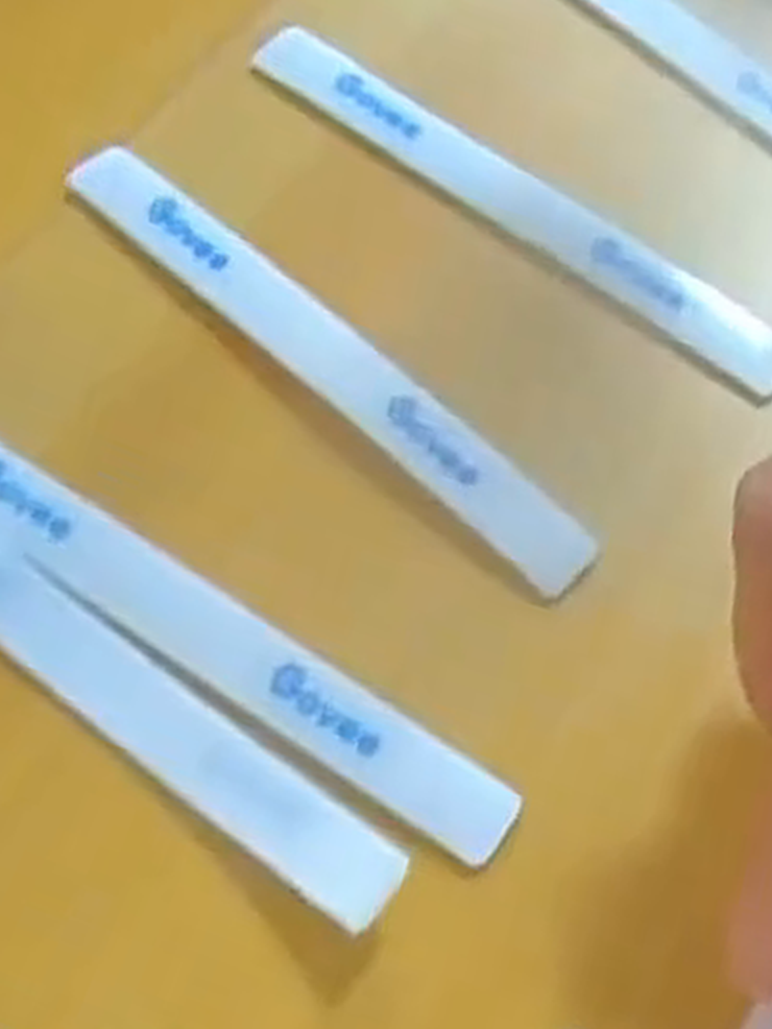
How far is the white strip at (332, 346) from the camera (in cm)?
25.7
